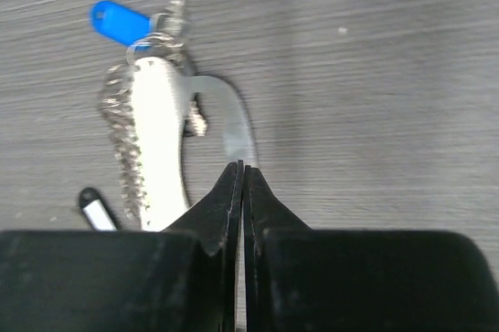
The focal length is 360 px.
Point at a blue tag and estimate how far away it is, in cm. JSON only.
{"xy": [116, 22], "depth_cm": 22.7}
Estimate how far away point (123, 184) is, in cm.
25.0
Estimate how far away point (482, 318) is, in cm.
3.0
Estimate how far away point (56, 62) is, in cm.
24.9
